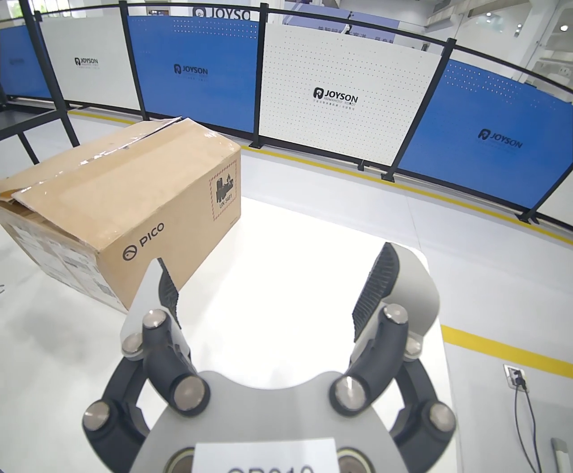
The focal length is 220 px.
The point at (297,335) and the box @ (121,202) are 0.30 metres apart.
Weighing the box @ (121,202) against the point at (297,335) for camera distance, the nearer is the box @ (121,202).
Of the point at (112,25) and the point at (341,36), the one with the larger depth is the point at (112,25).
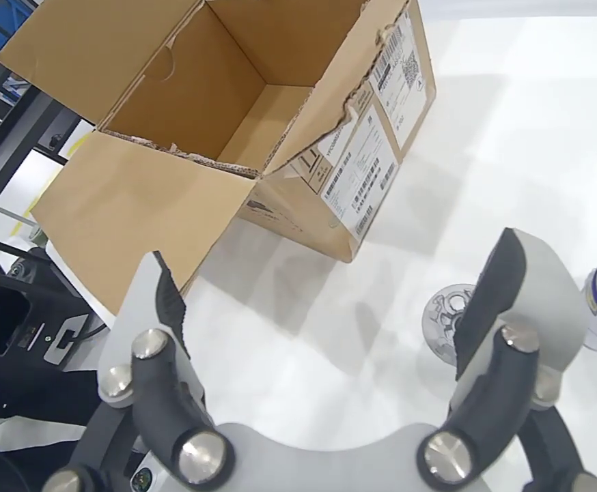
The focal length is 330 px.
The point at (290,53) and the box @ (242,83) are 0.11 metres apart.
Weighing the box @ (242,83) against the point at (580,133) for camera distance, the nearer is the point at (580,133).
Of the point at (429,160) and the point at (290,53), the one with the larger depth is the point at (290,53).
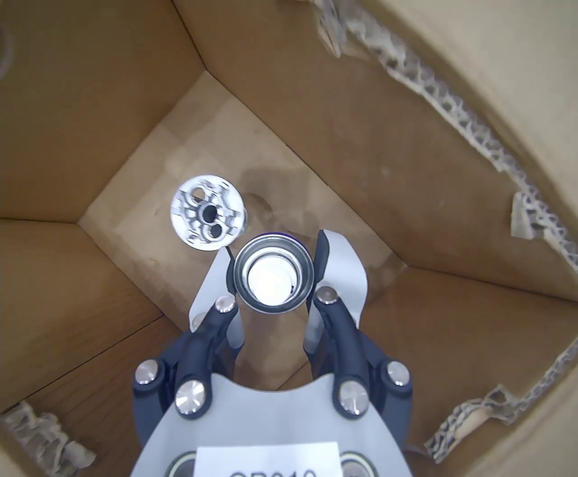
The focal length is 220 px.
The can @ (273,277) and the box @ (361,136) are 0.09 metres apart.
Weighing the point at (97,265) against the can @ (273,277) for camera distance, the nearer is the can @ (273,277).
Of the box @ (361,136) and the point at (265,315), the one with the larger depth is the point at (265,315).
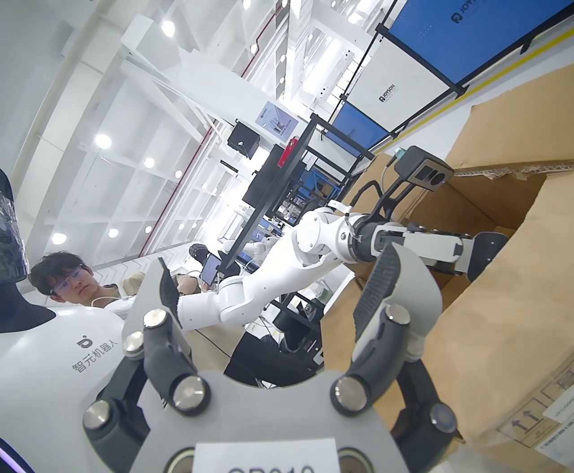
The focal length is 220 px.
The point at (89,462) and the point at (206,61) are 5.13 metres apart.
Weighing the point at (229,63) against the point at (488,389) for camera distance, the nearer is the point at (488,389).
Of the point at (206,61) and the point at (477,111), the one with the larger depth is the point at (206,61).
